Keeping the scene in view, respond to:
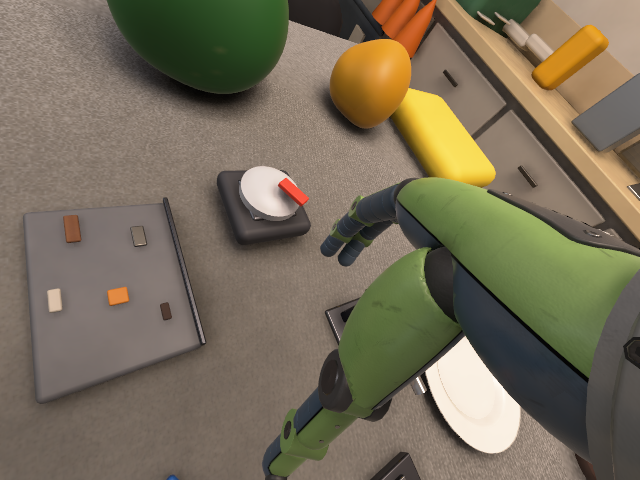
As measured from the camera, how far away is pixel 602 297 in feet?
0.151

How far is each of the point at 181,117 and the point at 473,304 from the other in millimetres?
545

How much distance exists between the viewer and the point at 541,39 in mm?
1541

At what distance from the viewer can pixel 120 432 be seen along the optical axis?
26.2cm

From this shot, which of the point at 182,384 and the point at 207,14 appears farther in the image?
the point at 207,14

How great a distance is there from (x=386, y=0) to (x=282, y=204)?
1.876 metres

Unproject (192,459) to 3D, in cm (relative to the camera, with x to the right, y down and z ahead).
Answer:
(-12.6, 21.6, 27.6)

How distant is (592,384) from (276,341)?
35.9 cm

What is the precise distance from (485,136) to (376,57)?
1.122 meters

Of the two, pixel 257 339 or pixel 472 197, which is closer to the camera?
pixel 472 197

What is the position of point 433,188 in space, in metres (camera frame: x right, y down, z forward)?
(0.041, -0.018, 0.100)

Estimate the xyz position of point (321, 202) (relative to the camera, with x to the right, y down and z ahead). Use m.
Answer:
(0.003, -0.072, 0.534)

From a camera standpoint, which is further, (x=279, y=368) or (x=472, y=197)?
(x=279, y=368)

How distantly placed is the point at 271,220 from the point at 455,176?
53.3 cm

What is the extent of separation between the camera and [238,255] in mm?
403

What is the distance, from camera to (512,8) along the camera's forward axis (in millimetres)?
1562

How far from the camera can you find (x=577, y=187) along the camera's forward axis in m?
1.187

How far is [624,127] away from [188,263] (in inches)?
64.19

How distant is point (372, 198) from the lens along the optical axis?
0.155 metres

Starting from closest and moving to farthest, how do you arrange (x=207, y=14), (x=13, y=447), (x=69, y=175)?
(x=13, y=447) < (x=69, y=175) < (x=207, y=14)

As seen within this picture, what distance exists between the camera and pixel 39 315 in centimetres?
26.7

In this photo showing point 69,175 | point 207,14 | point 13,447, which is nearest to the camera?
point 13,447

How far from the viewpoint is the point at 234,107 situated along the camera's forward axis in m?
0.552
